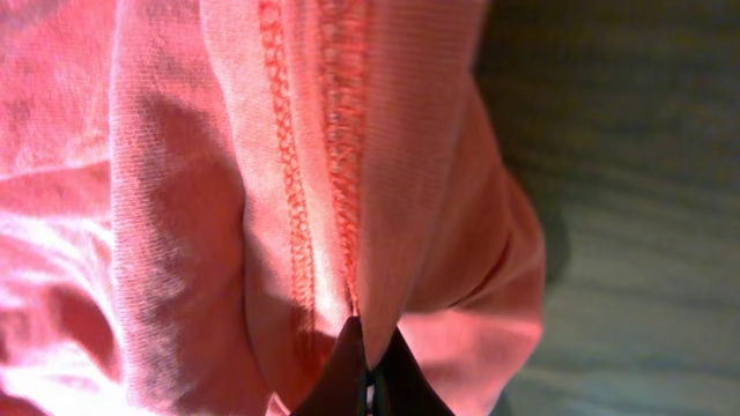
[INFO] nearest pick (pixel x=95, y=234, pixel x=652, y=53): pixel x=652, y=53
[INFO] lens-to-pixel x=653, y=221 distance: 94 mm
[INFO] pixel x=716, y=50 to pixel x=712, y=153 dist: 23 mm
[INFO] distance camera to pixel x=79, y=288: 149 mm
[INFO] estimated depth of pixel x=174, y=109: 97 mm
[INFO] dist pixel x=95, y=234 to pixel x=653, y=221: 167 mm
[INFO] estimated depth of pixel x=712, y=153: 84 mm
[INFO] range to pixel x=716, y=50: 74 mm
